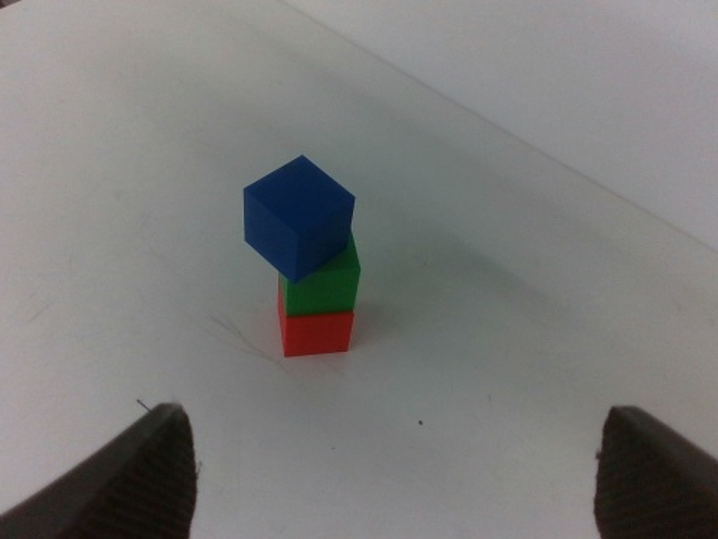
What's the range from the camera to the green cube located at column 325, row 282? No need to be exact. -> 463 mm
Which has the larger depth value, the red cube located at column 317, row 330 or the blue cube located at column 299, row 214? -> the red cube
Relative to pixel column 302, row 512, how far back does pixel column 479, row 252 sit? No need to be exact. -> 172 mm
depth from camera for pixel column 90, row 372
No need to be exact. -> 483 mm
